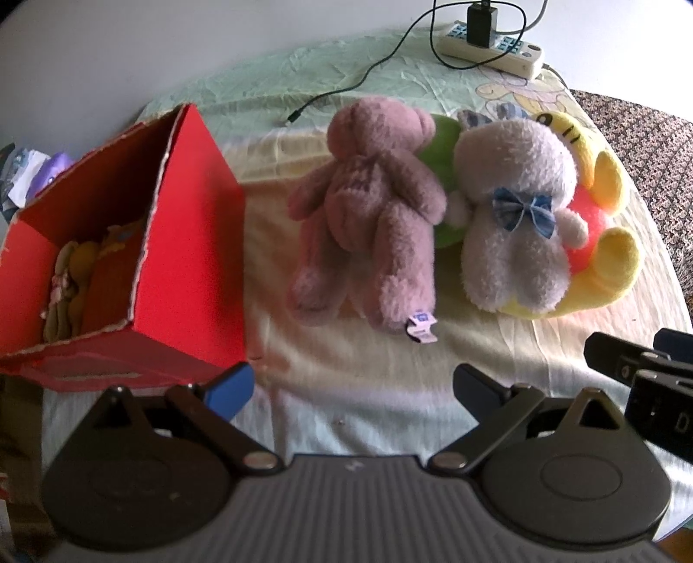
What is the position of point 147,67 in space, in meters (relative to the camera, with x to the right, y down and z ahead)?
(-0.416, -0.439, 0.424)

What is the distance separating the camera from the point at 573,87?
518 millimetres

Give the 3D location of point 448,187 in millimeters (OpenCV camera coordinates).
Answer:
(54, -59, 178)

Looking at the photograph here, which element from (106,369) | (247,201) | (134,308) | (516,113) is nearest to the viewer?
(134,308)

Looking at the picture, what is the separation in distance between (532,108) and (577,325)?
289mm

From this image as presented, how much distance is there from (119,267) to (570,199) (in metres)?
0.36

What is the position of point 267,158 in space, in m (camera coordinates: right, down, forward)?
(-0.102, -0.146, 0.333)

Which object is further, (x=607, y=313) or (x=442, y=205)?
(x=607, y=313)

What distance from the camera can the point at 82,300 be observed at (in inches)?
9.60

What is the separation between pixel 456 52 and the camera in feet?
1.24

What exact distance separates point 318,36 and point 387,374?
0.57 metres

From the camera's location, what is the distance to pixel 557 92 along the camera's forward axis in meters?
0.34

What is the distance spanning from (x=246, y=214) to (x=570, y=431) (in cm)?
31.0

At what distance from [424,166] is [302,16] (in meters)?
0.49

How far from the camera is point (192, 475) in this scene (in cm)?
5.0

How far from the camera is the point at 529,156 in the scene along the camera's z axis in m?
0.14

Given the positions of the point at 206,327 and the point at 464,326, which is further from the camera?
the point at 464,326

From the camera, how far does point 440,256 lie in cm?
25.4

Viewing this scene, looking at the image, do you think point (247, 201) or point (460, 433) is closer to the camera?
point (460, 433)

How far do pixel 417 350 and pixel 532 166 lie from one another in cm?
14.6

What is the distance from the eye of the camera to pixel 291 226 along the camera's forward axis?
0.29 meters

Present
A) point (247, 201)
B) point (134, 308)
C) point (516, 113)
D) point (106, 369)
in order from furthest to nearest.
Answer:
point (247, 201)
point (516, 113)
point (106, 369)
point (134, 308)

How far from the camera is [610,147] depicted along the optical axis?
292 mm
